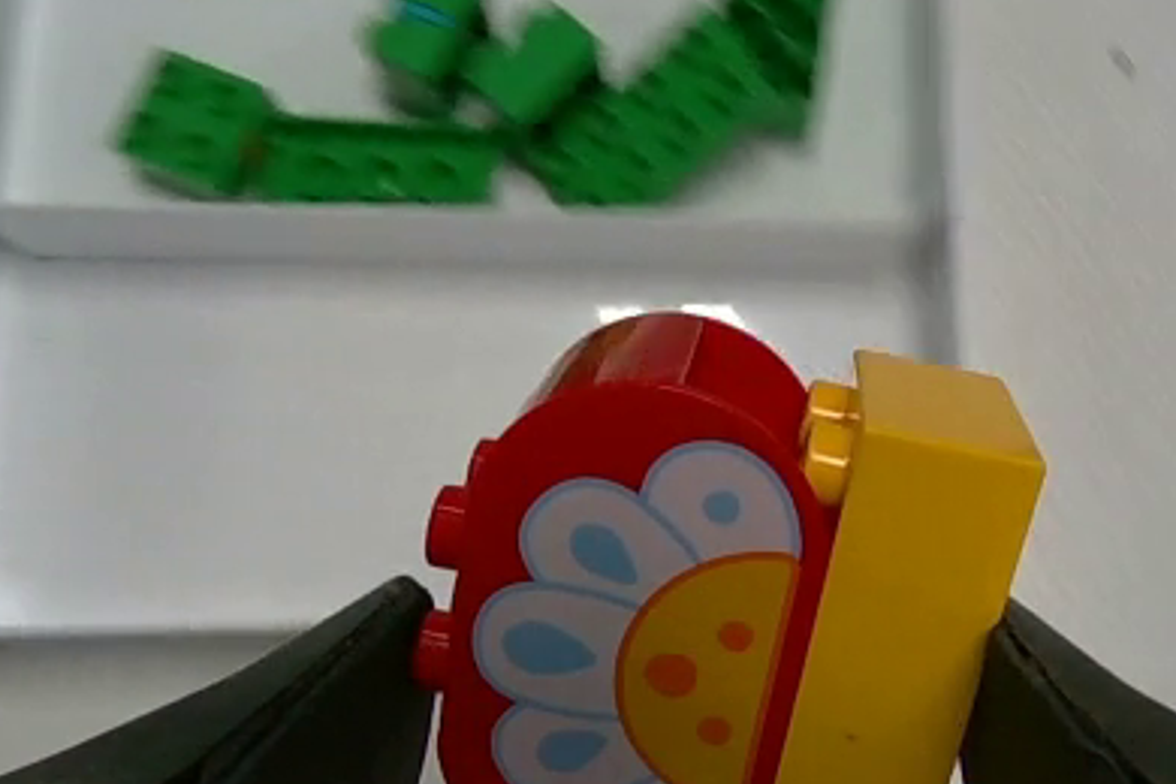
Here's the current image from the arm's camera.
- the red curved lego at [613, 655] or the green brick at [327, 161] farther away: the green brick
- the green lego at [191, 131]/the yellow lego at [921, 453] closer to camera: the yellow lego
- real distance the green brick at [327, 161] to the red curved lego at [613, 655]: 10 inches
